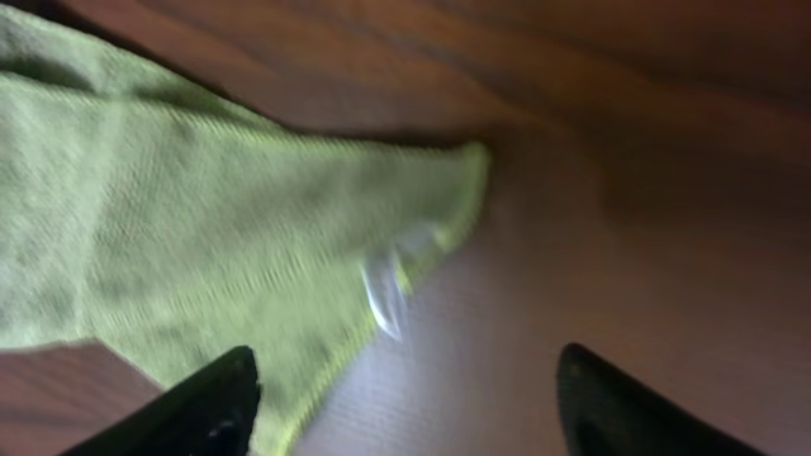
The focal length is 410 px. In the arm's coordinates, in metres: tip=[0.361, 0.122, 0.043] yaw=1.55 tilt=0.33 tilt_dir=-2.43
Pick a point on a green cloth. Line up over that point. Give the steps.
Green cloth: pixel (195, 219)
Where the gripper would land: (436, 295)
Offset right in the image ≈ -0.100 m
Offset up in the image ≈ 0.024 m
Image right, in the arm's axes = (cos(yaw), sin(yaw)) = (cos(1.55), sin(1.55)) = (0.021, 1.000)
Image up, in the arm's axes = (-sin(yaw), cos(yaw)) = (-1.000, 0.021)
Move = offset right × image right + offset up × image up = -0.100 × (0.021, 1.000) + 0.024 × (-1.000, 0.021) = (-0.026, -0.099) m
Goal = tip + move = (0.361, 0.122) + (-0.026, -0.099) = (0.335, 0.023) m
Distance to move = √((-0.026)² + (-0.099)²) = 0.102 m
Lined up before the move (within 0.02 m)? 0.102 ≥ 0.02, so no
